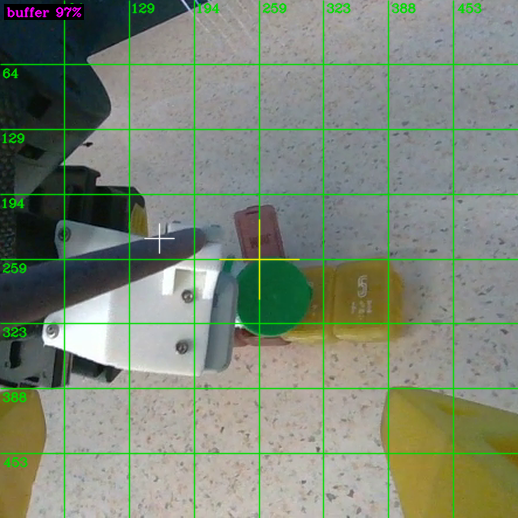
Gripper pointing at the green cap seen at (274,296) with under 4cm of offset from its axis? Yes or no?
no
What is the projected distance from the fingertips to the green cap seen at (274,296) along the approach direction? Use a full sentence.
Depth-wise, along the approach, the green cap seen at (274,296) lies in front of the fingers by 12.3cm.
